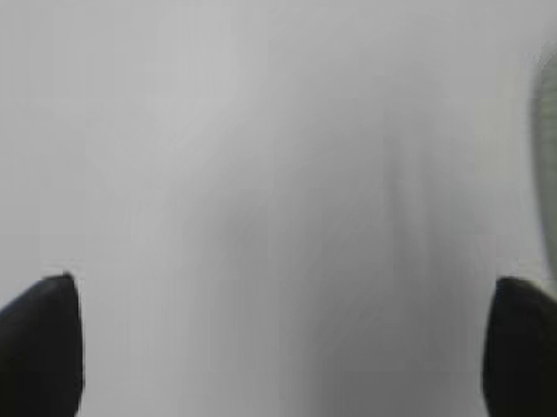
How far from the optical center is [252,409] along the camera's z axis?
1.149 ft

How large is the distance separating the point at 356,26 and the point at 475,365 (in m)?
0.18

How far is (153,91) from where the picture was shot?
327mm

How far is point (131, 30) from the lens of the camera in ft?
1.06

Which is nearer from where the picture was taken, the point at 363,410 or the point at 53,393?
the point at 53,393

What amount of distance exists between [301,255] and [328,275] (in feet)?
0.05

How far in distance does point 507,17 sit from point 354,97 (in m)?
0.09

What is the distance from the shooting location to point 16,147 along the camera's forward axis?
325 millimetres

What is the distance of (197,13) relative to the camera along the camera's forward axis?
0.32m

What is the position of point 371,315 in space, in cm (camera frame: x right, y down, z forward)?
(4.5, 5.2, 35.0)

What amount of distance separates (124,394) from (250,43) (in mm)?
178

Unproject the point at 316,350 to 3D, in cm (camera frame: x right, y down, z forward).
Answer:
(1.9, 6.9, 34.9)

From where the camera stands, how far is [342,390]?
1.158 ft

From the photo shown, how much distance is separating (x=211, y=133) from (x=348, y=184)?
71 millimetres

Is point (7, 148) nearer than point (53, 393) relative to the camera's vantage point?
No

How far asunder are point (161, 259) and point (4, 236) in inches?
2.89

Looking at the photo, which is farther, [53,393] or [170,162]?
[170,162]

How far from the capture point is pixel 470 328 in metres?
0.35

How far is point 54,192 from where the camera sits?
0.33 metres

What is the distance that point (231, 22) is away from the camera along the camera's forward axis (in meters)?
0.33

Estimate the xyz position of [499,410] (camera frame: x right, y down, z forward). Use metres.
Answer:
(0.035, 0.032, 0.116)
